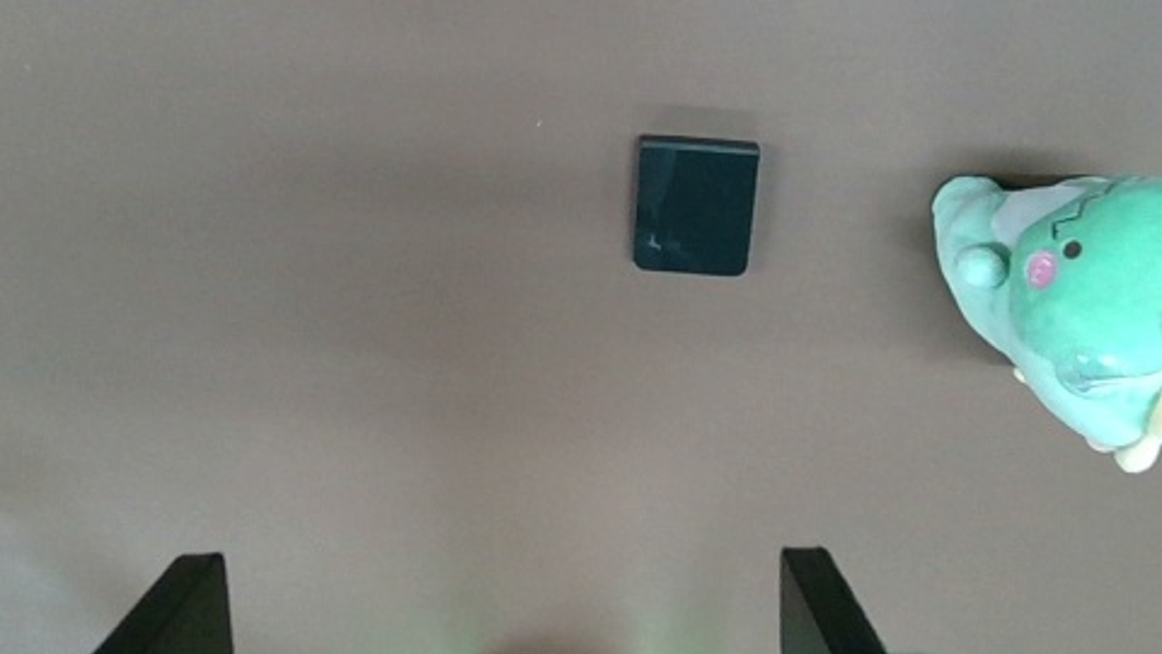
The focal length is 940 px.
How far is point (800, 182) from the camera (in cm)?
57.1
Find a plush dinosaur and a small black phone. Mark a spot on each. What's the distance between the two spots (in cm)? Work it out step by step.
Plush dinosaur: at (1107, 299), depth ≈ 39.8 cm
Small black phone: at (698, 202), depth ≈ 57.3 cm
Gap in the image plane ≈ 15.8 cm
Depth gap = 57.3 - 39.8 = 17.5 cm
Total distance = √(gap in the image plane² + depth gap²) = √(15.8² + 17.5²) = 23.6 cm
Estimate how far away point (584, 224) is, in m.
0.60
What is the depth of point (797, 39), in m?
0.54
